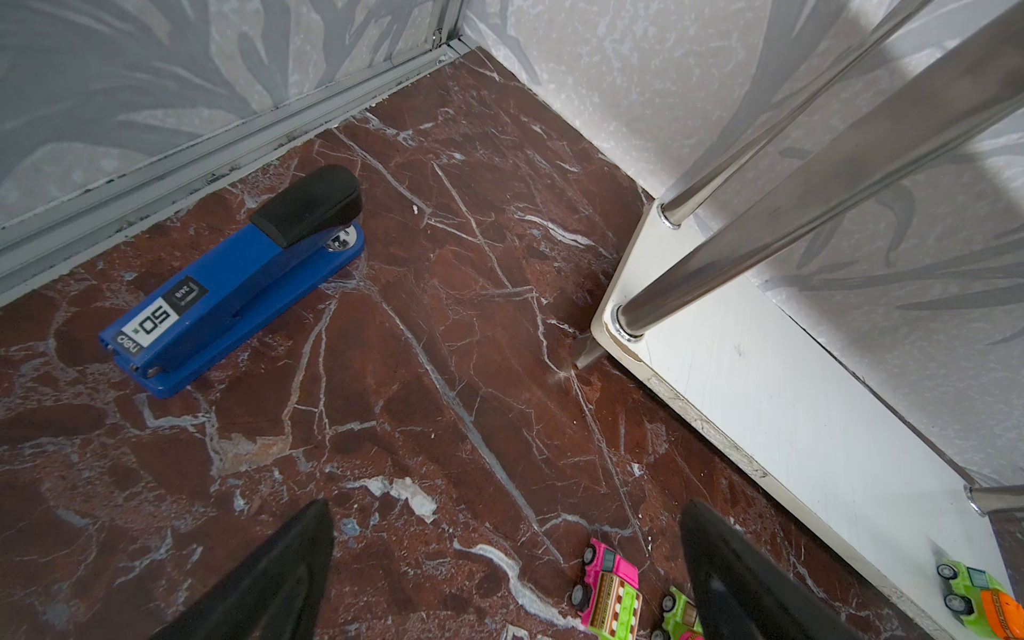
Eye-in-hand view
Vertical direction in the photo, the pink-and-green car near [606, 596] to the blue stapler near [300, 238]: up.
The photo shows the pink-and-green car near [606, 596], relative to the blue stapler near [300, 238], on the right.
